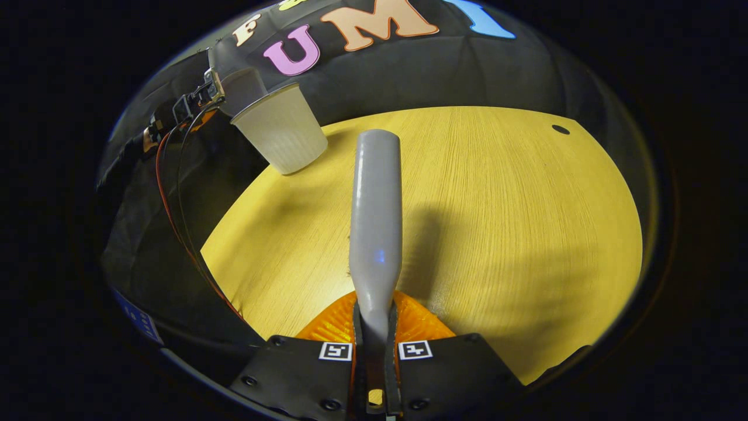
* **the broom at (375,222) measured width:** 29 mm.
